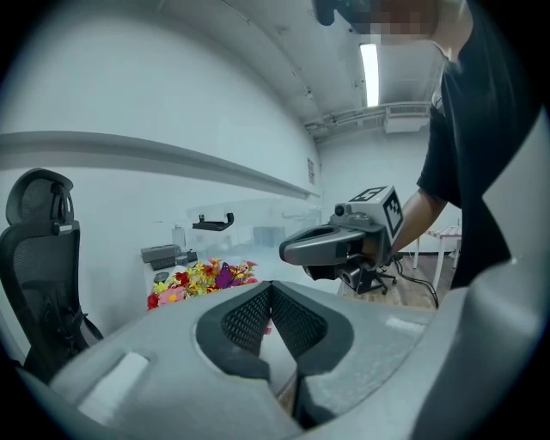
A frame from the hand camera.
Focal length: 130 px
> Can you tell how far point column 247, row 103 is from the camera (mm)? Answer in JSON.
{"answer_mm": 1164}
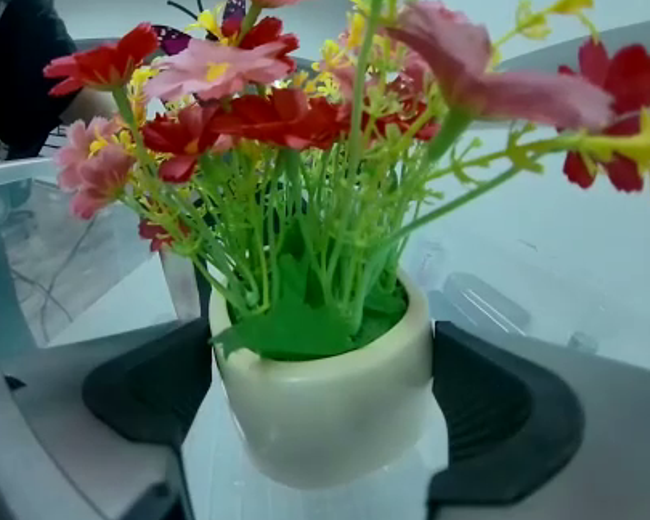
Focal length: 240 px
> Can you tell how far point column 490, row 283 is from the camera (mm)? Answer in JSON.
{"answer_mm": 702}
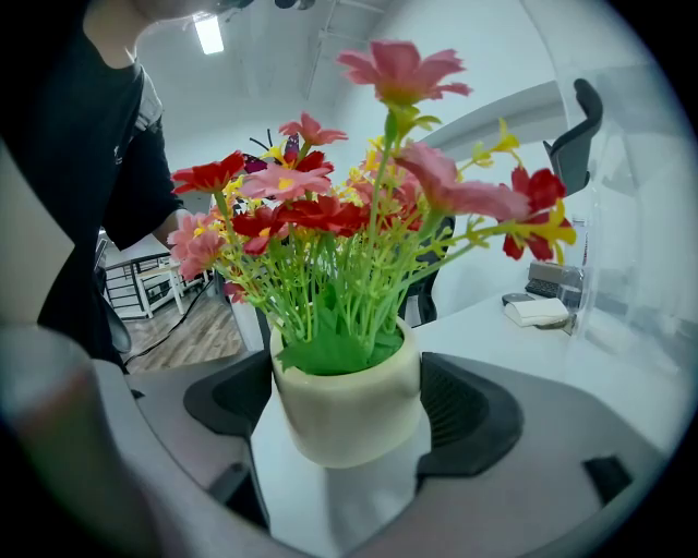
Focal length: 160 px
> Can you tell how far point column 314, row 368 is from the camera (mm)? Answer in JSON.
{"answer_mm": 73}
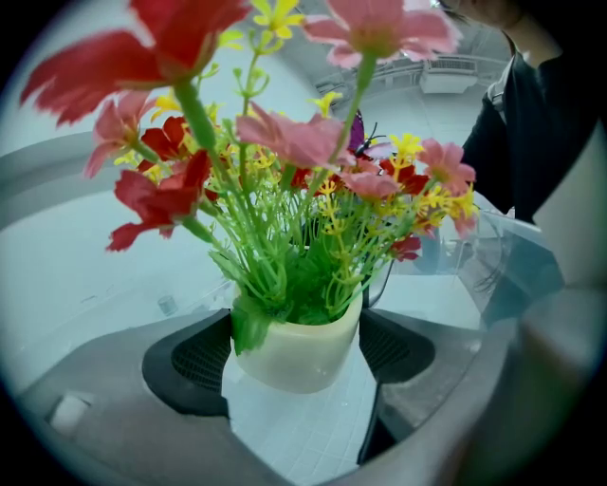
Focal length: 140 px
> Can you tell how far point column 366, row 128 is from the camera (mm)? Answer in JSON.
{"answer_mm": 2135}
